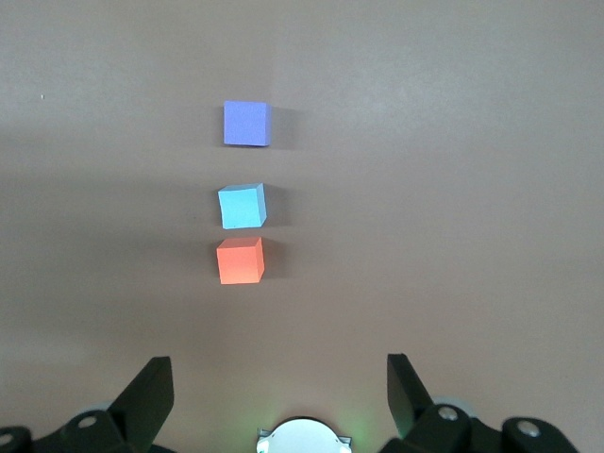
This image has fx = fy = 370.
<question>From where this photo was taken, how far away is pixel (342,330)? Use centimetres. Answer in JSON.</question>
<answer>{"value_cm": 66.1}</answer>
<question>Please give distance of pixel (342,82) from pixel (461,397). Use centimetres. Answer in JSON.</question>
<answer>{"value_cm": 60.9}</answer>
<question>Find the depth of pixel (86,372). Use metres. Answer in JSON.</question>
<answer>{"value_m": 0.702}</answer>
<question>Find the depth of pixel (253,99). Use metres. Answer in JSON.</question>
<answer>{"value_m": 0.567}</answer>
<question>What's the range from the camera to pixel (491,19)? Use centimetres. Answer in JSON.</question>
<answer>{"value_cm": 52.7}</answer>
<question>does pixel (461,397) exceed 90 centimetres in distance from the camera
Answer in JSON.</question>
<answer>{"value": false}</answer>
